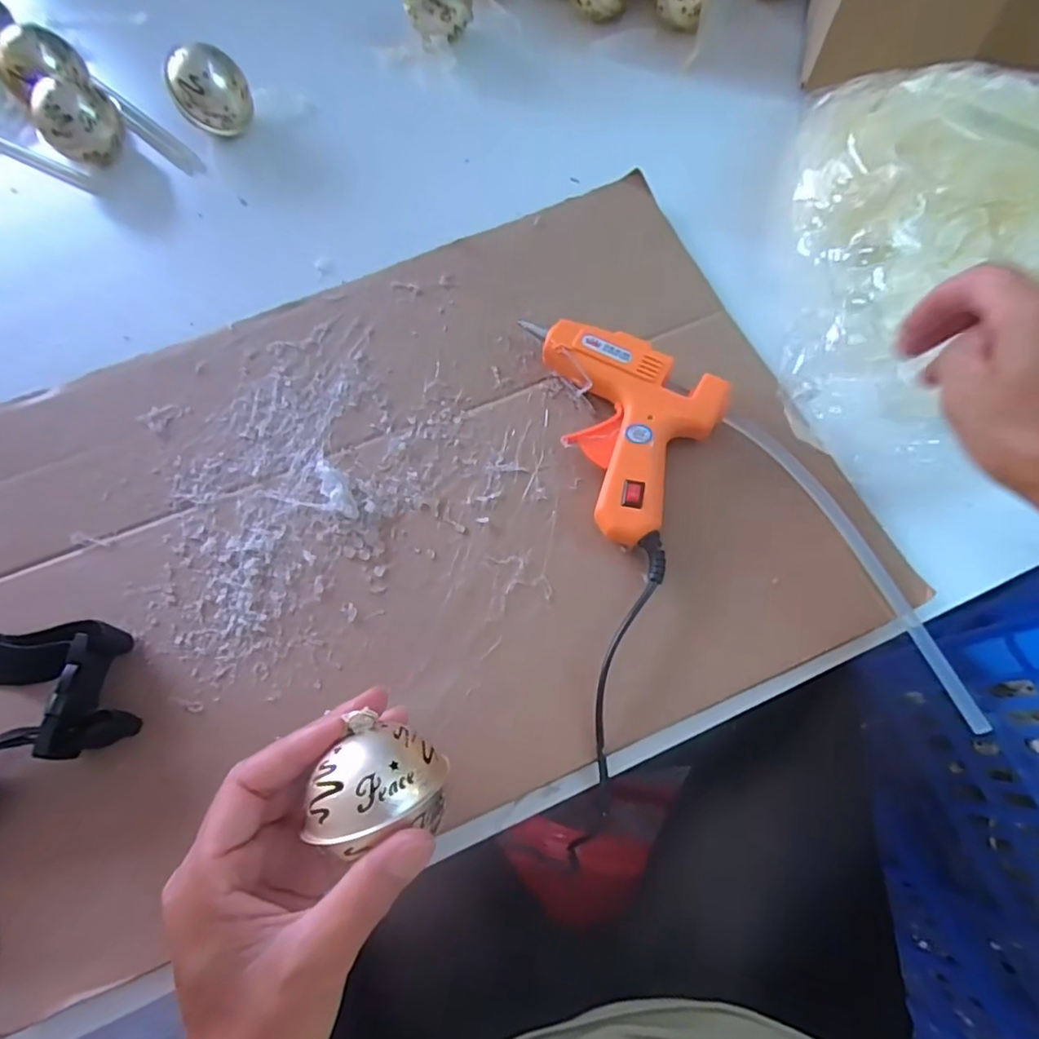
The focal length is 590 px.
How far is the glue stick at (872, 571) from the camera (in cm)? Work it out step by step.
Edge pixels: (745, 419), (992, 727)
Real size ≈ 21.2 cm
Size in pixels = √((992 − 745)² + (727 − 419)²) = 395 px
Distance from the camera = focal length × real size / size in pixels = 590 × 21.2 / 395 = 31.7 cm
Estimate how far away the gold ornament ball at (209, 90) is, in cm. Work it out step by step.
Edge pixels: (209, 43), (209, 133)
Real size ≈ 6.6 cm
Size in pixels = 133 − 43 = 90 px
Distance from the camera = focal length × real size / size in pixels = 590 × 6.6 / 90 = 43.3 cm
